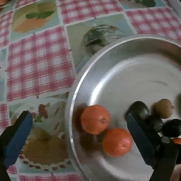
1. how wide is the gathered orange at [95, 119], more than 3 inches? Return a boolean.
false
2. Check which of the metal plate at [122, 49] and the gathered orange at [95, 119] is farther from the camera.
the metal plate
